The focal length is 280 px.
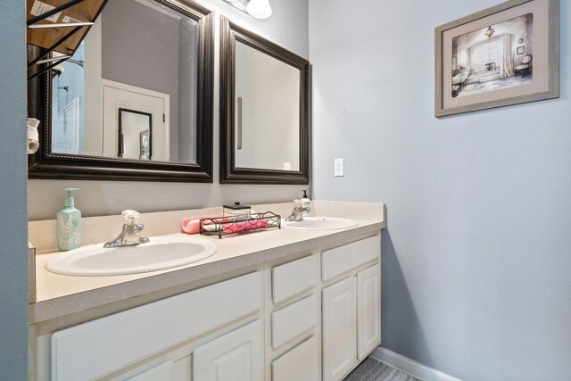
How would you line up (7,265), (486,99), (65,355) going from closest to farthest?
(7,265) < (65,355) < (486,99)

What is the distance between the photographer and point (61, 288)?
0.59 m

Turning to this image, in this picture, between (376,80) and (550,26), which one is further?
(376,80)

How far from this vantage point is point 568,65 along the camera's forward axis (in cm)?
110

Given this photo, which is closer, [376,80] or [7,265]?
[7,265]

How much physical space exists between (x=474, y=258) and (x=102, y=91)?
68.3 inches

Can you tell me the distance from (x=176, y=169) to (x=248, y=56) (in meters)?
0.78

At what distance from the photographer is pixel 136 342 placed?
0.64 m

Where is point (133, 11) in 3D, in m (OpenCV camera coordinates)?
(-0.62, -0.73, 1.16)

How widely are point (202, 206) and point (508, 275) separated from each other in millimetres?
1410

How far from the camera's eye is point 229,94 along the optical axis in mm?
1476

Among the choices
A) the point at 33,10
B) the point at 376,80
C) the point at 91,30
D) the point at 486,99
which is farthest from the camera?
the point at 376,80

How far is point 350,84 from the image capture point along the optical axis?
5.74 feet

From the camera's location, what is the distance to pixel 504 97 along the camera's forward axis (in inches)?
48.6

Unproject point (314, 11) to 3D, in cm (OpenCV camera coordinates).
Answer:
(20, -121, 192)

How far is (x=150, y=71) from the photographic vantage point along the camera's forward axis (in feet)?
3.97

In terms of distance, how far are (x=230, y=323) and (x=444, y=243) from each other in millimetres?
1110

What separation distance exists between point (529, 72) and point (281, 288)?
133 centimetres

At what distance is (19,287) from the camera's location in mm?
455

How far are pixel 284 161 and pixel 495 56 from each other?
1.16m

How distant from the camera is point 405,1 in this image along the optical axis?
1529mm

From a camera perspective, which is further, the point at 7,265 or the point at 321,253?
the point at 321,253

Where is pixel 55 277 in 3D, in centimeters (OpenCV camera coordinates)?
(-53, 20, 66)
